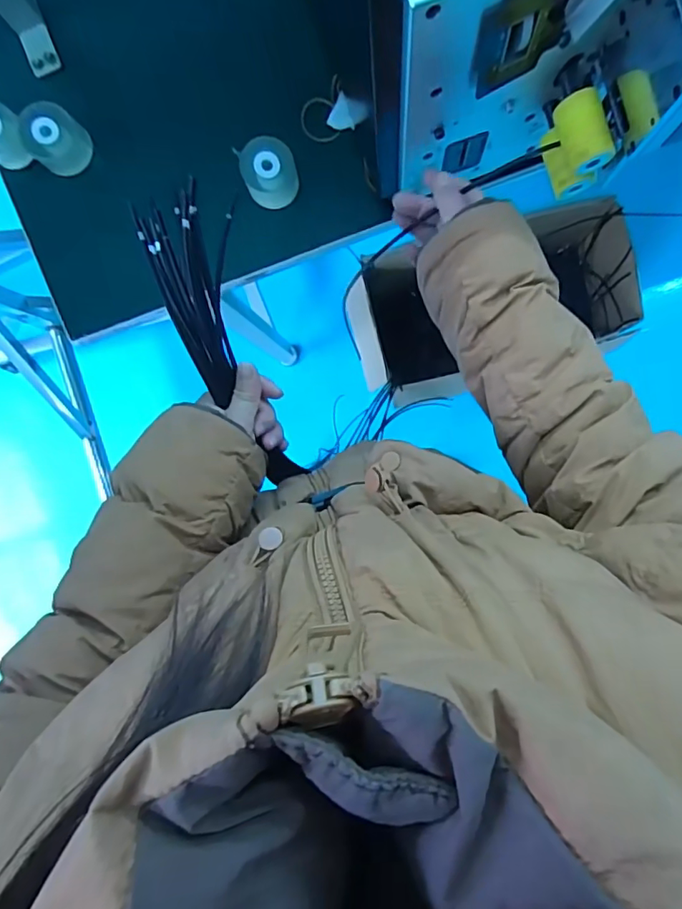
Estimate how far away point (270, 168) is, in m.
0.514
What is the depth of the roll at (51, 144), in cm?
53.1
